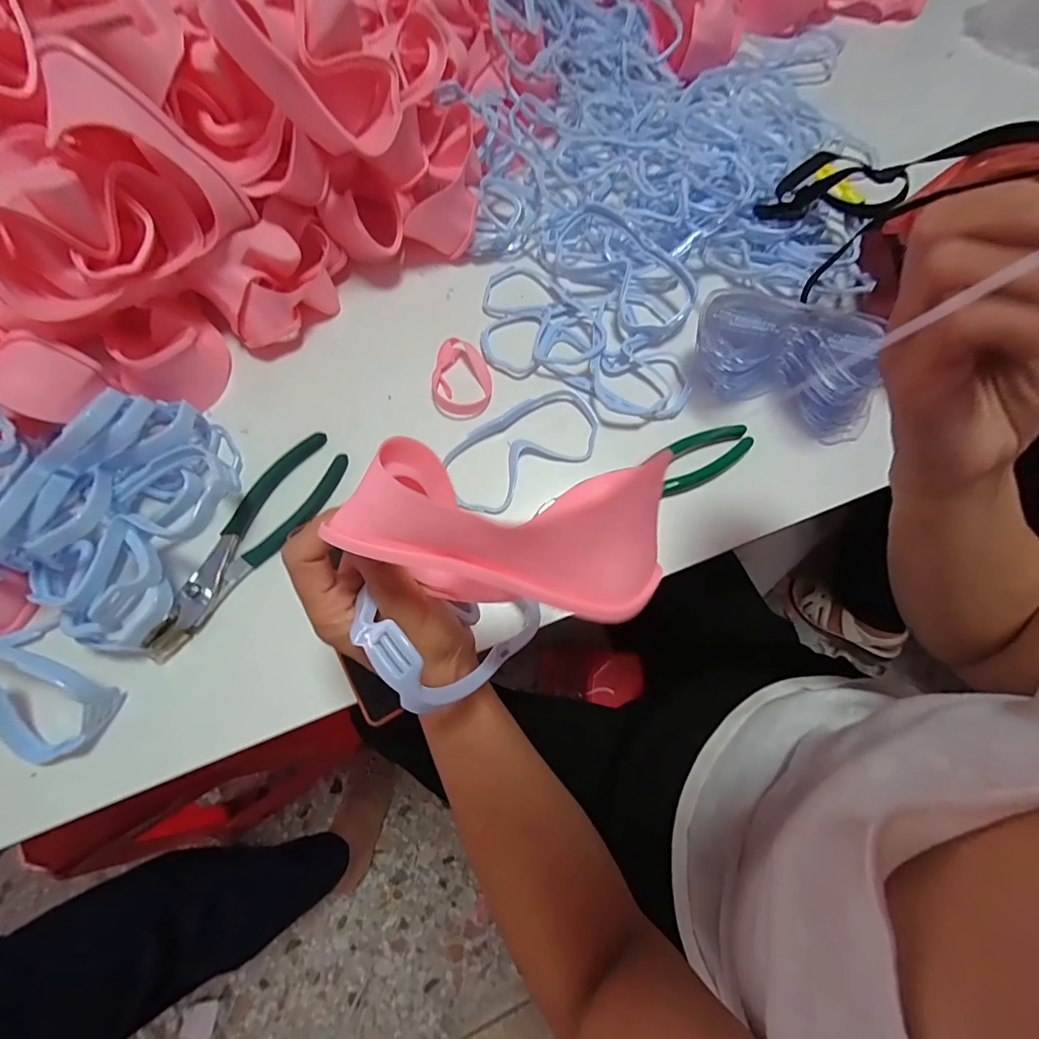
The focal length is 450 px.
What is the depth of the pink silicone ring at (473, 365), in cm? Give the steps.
Edge pixels: (458, 338), (458, 418)
True size ~ 7.3 cm
Size in the image = 418 - 338 = 80 px
Depth = focal length * true size / size in the image = 450 * 7.3 / 80 = 41.1 cm
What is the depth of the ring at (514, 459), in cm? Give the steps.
Edge pixels: (459, 499), (596, 413)
True size ~ 14.0 cm
Size in the image = sqrt((596 - 459)**2 + (499 - 413)**2) = 162 px
Depth = focal length * true size / size in the image = 450 * 14.0 / 162 = 38.9 cm
